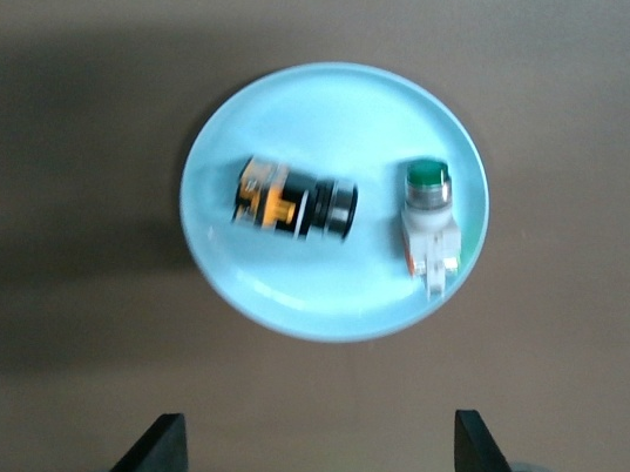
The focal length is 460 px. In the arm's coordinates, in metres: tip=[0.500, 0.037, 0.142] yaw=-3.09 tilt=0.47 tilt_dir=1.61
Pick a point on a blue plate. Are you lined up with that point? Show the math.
Blue plate: at (331, 120)
Where the gripper would land: (335, 220)
Gap right in the image ≈ 0.000 m
Gap up in the image ≈ 0.066 m
Image right, in the arm's axes = (cos(yaw), sin(yaw)) = (cos(-3.09), sin(-3.09)) = (-0.999, -0.052)
Image up, in the arm's axes = (-sin(yaw), cos(yaw)) = (0.052, -0.999)
Move = gap right × image right + gap up × image up = 0.000 × (-0.999, -0.052) + 0.066 × (0.052, -0.999) = (0.003, -0.066) m
Goal = tip + move = (0.500, 0.037) + (0.003, -0.066) = (0.503, -0.029) m
Length of the move = √(0.003² + (-0.066)²) = 0.066 m
Lined up (within 0.02 m)? 0.066 ≥ 0.02, so no
